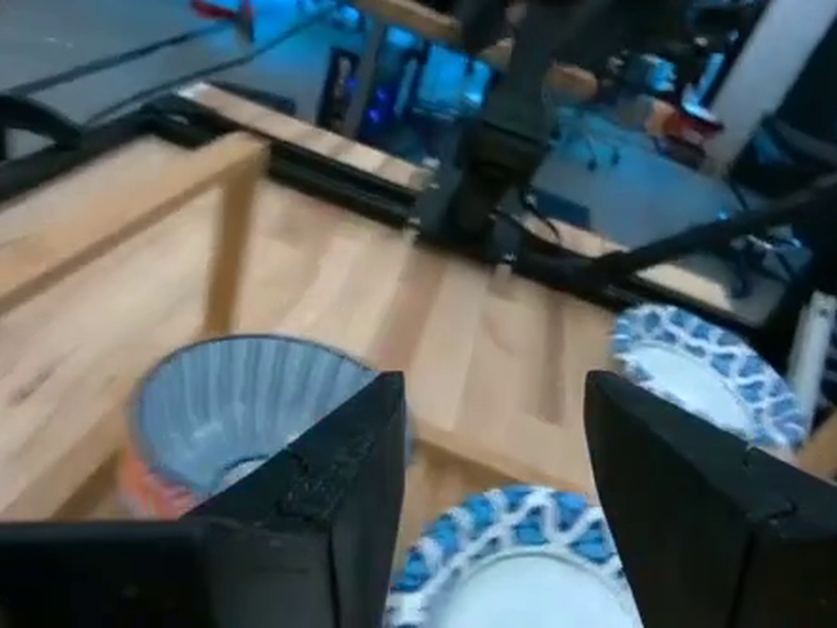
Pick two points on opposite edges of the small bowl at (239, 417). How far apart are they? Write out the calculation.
Physical size ≈ 10.5 cm
Edge pixels: (119, 477), (310, 340)
Apparent size = √((310 - 119)² + (477 - 340)²) = 235 px
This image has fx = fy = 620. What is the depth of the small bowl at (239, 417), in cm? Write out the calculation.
Distance from the camera = focal length · physical size / apparent size = 620 · 10.5 / 235 = 27.7 cm
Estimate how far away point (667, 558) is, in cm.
7.6
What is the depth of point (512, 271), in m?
0.672
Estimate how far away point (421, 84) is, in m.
3.201
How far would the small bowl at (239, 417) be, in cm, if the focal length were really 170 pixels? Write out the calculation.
Distance from the camera = focal length · physical size / apparent size = 170 · 10.5 / 235 = 7.6 cm
